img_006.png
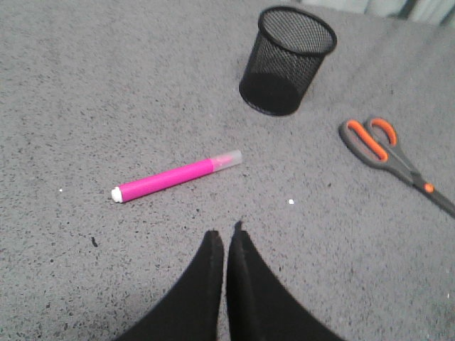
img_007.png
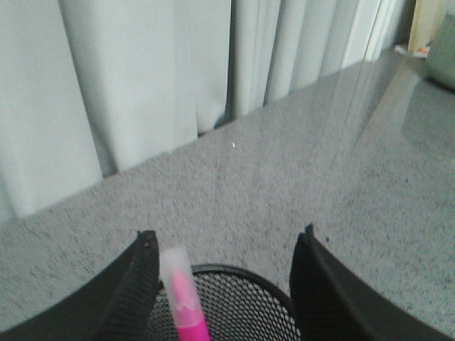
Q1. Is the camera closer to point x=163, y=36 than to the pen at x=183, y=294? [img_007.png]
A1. no

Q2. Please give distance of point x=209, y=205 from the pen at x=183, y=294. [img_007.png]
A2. I'd say 206 millimeters.

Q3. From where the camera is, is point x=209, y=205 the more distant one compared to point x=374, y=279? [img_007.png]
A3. yes

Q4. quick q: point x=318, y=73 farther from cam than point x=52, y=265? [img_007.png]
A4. yes

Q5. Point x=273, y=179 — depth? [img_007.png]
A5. Roughly 427 millimeters.

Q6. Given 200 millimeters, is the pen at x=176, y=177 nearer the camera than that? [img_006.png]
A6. no

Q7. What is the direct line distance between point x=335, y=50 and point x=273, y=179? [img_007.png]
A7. 472 millimeters or so.

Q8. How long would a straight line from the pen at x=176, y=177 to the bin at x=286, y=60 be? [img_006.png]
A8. Around 164 millimeters, point to point.

